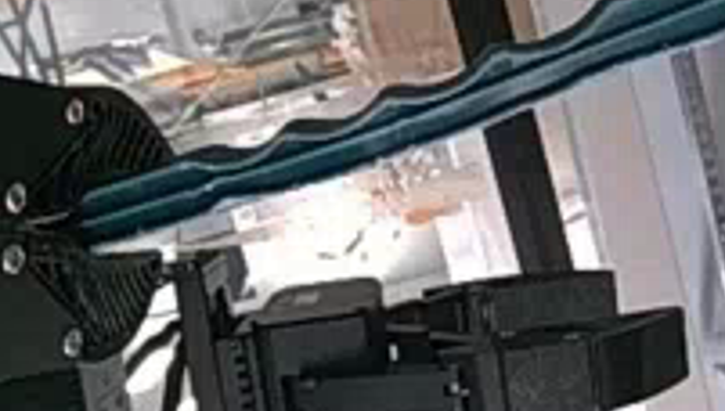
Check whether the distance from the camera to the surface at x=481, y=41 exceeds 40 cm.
yep
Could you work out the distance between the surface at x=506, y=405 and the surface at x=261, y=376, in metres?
Straight line: 0.094 m.
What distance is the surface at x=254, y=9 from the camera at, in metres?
Close to 0.661 m.
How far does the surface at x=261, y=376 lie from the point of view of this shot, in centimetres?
Estimated at 29.4 cm.
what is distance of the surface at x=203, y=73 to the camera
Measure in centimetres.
Roughly 67.4 cm from the viewpoint.
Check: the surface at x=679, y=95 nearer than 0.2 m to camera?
nope
